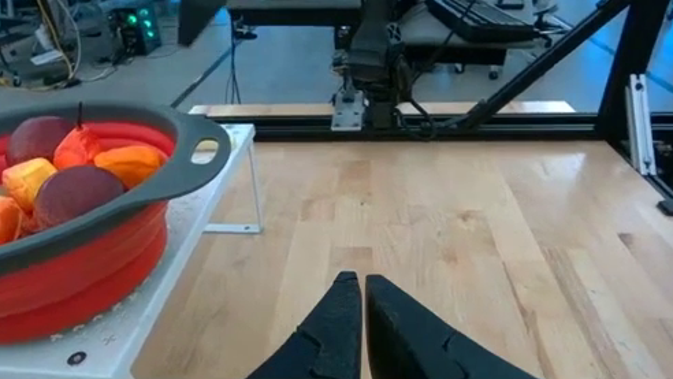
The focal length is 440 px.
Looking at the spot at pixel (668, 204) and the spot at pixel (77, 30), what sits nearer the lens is the spot at pixel (668, 204).
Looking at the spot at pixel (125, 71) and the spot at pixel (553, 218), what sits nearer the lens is the spot at pixel (553, 218).
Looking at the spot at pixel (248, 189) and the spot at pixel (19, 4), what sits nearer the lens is the spot at pixel (248, 189).
